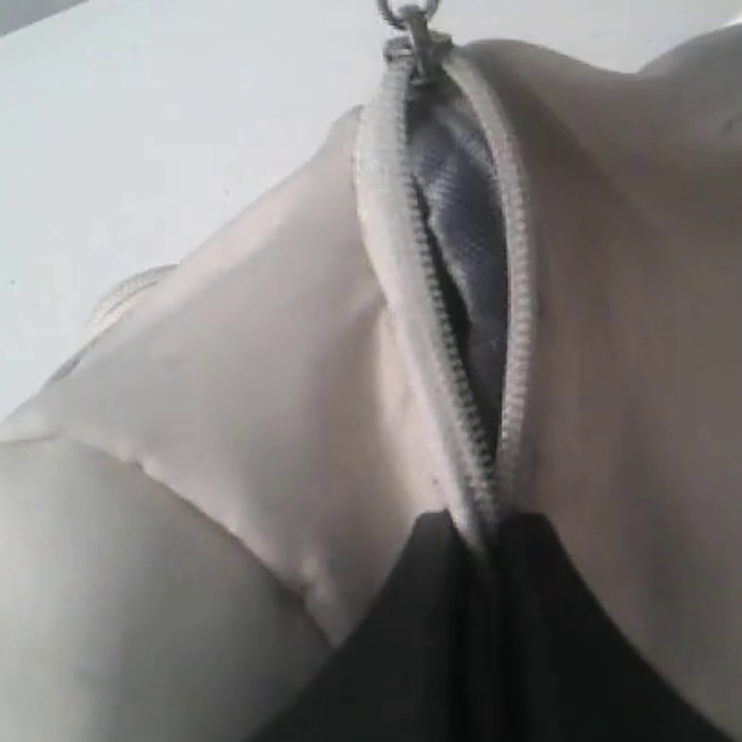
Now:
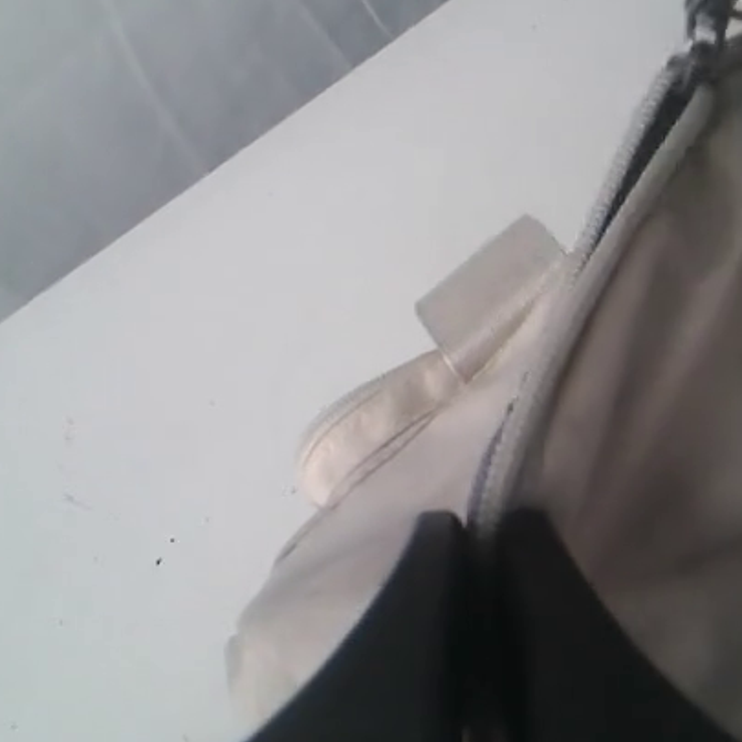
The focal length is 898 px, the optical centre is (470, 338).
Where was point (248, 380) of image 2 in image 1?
[48, 266]
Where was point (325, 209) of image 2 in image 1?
[182, 86]
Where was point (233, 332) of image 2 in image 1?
[43, 206]
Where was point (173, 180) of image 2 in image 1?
[15, 10]
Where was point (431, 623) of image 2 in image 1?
on the gripper
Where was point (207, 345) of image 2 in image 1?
[9, 215]
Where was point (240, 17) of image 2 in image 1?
out of view
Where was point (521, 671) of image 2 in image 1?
on the gripper
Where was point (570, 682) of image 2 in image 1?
on the gripper
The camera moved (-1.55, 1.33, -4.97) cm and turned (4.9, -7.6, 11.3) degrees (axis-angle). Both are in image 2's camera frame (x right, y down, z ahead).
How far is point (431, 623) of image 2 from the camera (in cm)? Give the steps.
Match in image 1: it moves with the camera, so can't triangulate
Estimated depth ≈ 8.7 cm
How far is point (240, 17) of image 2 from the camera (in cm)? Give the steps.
Match in image 1: out of view, so can't triangulate
Estimated depth ≈ 58.5 cm
